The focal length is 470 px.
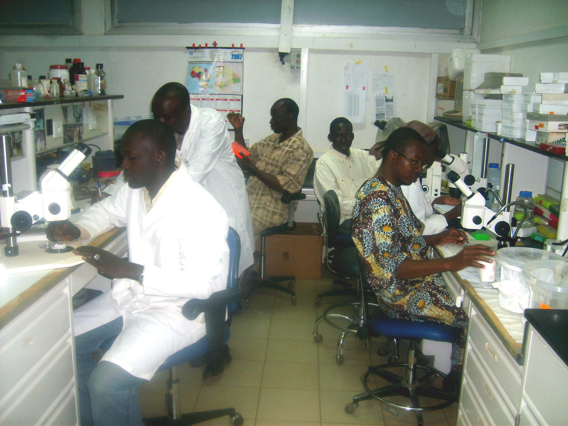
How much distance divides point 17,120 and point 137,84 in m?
2.15

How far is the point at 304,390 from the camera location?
226 cm

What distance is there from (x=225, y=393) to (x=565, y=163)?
1.95m

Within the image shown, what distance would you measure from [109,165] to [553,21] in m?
2.98

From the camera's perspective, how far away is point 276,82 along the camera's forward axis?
4.03 meters

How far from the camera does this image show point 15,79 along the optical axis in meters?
2.40

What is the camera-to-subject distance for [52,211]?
5.52 feet

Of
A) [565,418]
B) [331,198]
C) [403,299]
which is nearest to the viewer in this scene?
[565,418]

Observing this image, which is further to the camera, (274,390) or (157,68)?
(157,68)

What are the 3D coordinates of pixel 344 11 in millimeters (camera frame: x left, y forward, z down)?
(-515, 3941, -1702)

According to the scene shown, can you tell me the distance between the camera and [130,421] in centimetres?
150

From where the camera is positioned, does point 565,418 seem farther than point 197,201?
No

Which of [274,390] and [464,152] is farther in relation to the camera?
[464,152]

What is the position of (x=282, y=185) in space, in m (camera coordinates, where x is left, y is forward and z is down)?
(0.01, 3.14, -0.19)

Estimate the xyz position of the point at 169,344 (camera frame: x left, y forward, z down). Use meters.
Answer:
(0.38, 1.55, 0.44)

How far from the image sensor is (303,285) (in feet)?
11.6

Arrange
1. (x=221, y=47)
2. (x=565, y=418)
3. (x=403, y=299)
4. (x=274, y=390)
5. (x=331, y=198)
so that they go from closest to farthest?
(x=565, y=418) → (x=403, y=299) → (x=274, y=390) → (x=331, y=198) → (x=221, y=47)

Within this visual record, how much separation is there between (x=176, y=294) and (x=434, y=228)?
1.36 m

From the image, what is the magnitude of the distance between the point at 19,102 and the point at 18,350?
135 cm

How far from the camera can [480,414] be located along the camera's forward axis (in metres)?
1.52

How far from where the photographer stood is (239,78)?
13.2 feet

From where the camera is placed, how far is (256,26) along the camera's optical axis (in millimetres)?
3957

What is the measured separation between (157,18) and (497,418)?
3.89m
